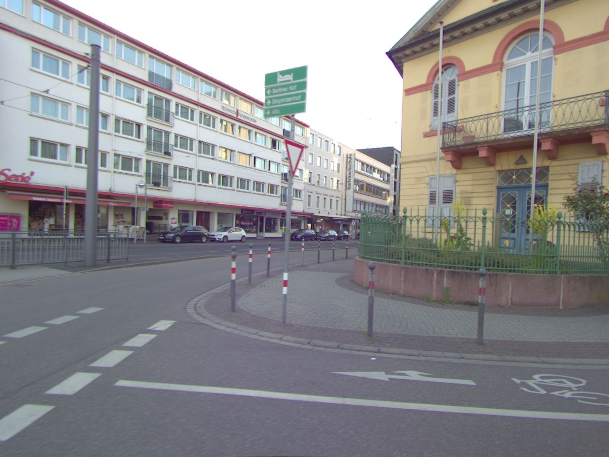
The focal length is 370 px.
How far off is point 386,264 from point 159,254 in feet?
32.9

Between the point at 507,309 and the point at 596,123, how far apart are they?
7.31 metres

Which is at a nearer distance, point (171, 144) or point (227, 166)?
point (171, 144)

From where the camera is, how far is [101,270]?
32.0ft

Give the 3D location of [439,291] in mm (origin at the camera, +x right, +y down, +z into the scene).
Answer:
(2729, 1231, 7807)

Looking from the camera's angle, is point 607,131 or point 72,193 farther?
point 72,193

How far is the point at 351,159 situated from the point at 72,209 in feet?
160

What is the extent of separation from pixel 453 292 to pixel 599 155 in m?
7.71

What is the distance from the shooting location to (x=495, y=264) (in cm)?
798

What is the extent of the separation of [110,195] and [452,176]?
25.4 m

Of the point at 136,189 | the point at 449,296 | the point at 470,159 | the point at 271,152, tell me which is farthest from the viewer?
the point at 271,152

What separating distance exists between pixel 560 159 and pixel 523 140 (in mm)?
1267

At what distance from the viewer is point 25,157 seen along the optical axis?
23.7 m

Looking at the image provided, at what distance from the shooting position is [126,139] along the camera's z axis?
3005 cm

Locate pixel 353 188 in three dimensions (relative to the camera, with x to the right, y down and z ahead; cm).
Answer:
(900, -724, 7116)

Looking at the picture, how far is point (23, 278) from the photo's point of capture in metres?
7.95

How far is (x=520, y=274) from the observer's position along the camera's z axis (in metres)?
7.53

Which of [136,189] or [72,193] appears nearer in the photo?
[72,193]

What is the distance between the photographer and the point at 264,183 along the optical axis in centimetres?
4696

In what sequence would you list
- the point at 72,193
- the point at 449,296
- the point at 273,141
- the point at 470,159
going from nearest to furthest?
the point at 273,141, the point at 449,296, the point at 470,159, the point at 72,193

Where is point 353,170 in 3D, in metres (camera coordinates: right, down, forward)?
(9.20, -10.61, 71.68)

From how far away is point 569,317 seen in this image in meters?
6.61

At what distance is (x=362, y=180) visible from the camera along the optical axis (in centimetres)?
7558
